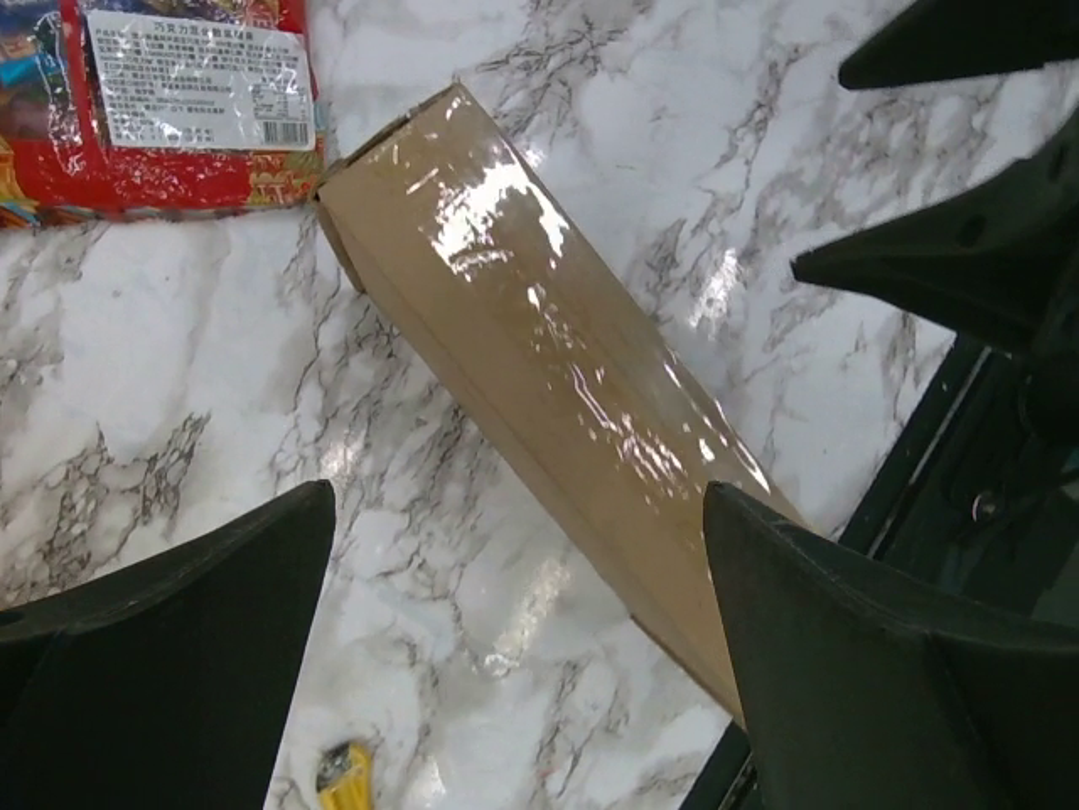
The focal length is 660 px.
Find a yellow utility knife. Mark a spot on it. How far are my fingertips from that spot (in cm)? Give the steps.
Where the fingertips would meet: pixel (515, 496), depth ~ 14.9 cm
Yellow utility knife: pixel (343, 783), depth ~ 37.9 cm
Ahead = object depth - fingertip depth = 37.9 - 14.9 = 23.0 cm
Right of the fingertips ~ -11.0 cm
Down from the fingertips ~ 19.6 cm
Straight-line distance = sqrt(ahead**2 + right**2 + down**2) = sqrt(23.0**2 + (-11.0)**2 + 19.6**2) = 32.2 cm
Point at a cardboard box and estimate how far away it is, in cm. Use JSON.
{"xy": [444, 226], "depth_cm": 21.1}
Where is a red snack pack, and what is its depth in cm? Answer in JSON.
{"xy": [147, 108], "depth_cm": 33.5}
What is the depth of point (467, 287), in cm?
21.3
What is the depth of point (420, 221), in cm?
21.0
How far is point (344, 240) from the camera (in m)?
0.217
